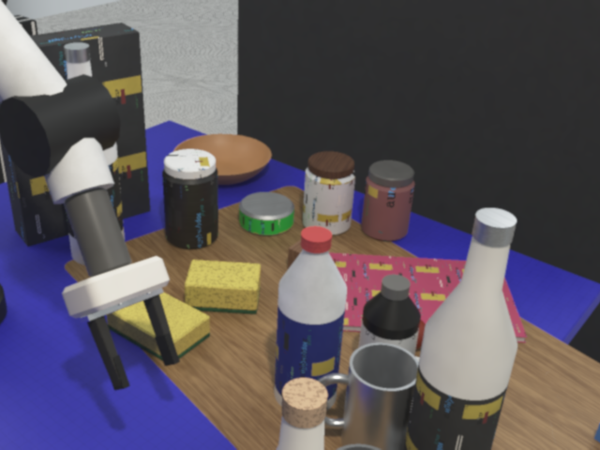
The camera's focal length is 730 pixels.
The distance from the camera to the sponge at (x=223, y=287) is 0.908 meters.
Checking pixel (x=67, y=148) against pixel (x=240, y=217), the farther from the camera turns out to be pixel (x=240, y=217).
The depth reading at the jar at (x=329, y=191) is 1.060 meters.
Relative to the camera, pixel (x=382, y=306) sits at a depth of 0.776 meters.
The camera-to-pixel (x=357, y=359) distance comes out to 0.724 meters.
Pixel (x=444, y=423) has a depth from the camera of 0.620 meters.
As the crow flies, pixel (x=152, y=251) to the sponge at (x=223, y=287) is 0.183 meters.
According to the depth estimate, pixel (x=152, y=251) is 1.043 meters from the camera.
